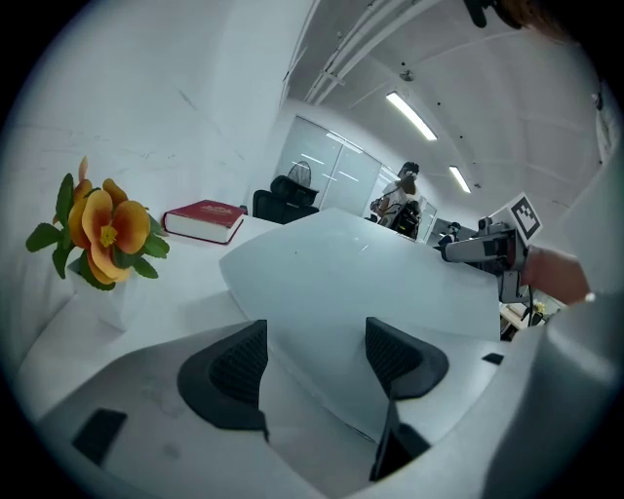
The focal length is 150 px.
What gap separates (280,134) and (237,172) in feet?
6.196

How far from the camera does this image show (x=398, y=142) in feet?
8.946

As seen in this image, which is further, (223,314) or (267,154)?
(267,154)

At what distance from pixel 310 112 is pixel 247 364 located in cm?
325.7

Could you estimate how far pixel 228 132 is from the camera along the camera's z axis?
0.482 meters

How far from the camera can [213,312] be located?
0.158m

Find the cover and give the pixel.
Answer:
[361, 274]

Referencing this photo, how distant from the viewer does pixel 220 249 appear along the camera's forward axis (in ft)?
0.985

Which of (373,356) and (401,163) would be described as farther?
(401,163)

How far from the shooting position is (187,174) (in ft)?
1.038

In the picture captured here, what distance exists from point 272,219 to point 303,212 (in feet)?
0.847

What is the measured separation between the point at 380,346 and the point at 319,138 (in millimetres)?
3121

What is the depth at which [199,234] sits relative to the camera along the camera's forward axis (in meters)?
0.298

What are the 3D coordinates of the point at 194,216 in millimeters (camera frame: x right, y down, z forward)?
(-287, -77, 292)

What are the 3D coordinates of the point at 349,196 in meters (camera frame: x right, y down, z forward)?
(0.768, -1.136, 3.023)

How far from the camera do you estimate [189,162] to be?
0.302 meters

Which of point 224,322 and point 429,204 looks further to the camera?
point 429,204

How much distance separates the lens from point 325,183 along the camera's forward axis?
2760 mm
